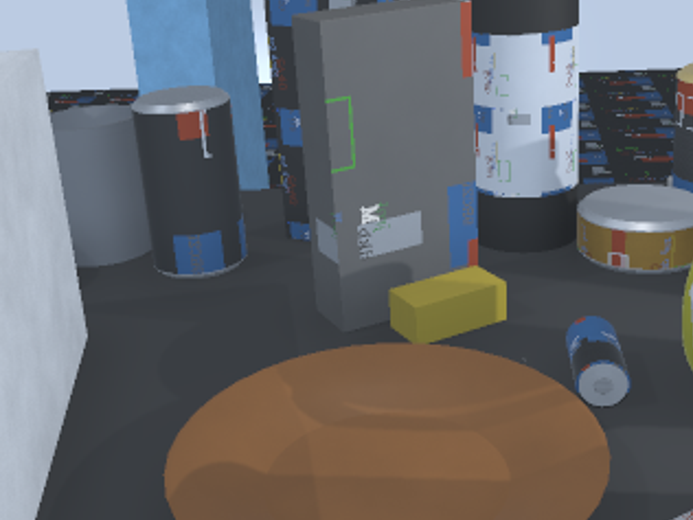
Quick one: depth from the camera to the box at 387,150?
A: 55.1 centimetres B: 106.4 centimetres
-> A
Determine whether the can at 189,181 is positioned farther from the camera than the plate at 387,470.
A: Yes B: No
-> A
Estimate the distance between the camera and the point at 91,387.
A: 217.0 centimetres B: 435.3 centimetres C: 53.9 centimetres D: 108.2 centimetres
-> C
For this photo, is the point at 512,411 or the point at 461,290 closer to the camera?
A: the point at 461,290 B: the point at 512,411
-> B
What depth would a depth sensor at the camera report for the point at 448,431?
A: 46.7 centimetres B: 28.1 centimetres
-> A
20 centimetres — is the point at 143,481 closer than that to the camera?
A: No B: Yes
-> A
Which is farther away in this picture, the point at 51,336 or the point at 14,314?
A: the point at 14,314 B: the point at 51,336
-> B
